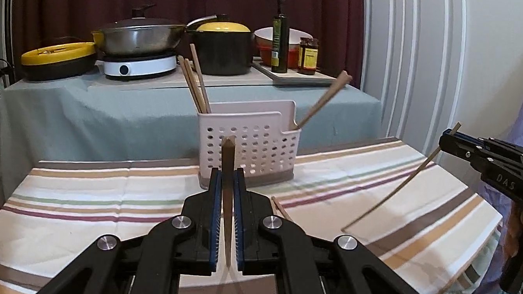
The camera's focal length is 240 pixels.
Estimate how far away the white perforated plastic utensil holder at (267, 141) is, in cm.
43.6
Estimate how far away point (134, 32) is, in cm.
60.8
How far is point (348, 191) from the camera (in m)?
0.41
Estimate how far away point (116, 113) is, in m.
0.58
